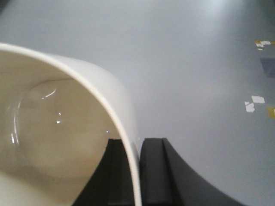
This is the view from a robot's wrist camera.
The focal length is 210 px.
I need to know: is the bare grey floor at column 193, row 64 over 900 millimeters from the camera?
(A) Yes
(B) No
(A)
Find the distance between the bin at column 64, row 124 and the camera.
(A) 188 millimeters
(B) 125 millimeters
(A)
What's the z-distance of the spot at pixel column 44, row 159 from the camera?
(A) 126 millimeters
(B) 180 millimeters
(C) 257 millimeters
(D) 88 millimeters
(B)
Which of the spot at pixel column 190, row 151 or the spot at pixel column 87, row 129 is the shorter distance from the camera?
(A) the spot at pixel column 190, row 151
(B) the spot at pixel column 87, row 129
(B)
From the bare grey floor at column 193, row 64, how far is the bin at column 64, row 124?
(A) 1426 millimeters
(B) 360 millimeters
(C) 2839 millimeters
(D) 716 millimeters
(A)
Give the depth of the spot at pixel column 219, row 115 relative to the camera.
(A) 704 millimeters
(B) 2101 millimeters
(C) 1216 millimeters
(C)
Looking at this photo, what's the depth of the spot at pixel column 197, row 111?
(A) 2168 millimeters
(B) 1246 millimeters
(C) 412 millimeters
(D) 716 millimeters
(B)
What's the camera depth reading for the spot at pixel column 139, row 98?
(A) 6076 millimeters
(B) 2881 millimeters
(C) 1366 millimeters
(C)
